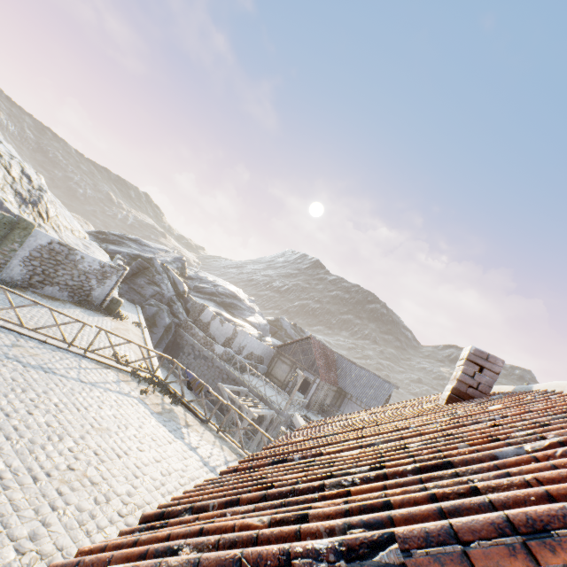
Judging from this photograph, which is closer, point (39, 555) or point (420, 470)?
point (420, 470)

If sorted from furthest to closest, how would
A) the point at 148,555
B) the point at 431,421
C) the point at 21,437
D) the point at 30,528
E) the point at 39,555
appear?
1. the point at 21,437
2. the point at 30,528
3. the point at 39,555
4. the point at 431,421
5. the point at 148,555

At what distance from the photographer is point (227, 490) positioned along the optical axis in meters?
2.54

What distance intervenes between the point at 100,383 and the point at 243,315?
30.3 metres

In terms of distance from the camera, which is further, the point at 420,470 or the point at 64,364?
the point at 64,364

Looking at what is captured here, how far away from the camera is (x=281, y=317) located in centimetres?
4969

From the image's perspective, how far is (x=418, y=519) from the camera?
1.25 meters

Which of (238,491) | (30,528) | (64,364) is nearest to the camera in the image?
(238,491)

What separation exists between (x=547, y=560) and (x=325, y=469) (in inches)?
63.8

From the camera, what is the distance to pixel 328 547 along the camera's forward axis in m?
1.16

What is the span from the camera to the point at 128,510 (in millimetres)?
5980

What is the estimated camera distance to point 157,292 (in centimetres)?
2750

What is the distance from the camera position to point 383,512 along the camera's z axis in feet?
4.36

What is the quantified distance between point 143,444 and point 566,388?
9.59m

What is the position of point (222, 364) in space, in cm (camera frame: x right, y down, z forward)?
(-511, 683, 2389)

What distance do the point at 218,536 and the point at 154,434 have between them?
9.14 meters

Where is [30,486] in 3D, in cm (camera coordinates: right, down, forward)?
(-474, 381, 531)

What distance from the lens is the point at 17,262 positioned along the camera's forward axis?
13859 millimetres

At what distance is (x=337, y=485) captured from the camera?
1982 millimetres

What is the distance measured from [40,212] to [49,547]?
72.9 ft

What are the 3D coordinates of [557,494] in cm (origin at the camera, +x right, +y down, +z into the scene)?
(113, 87, 117)

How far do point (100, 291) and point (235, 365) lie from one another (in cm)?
1204
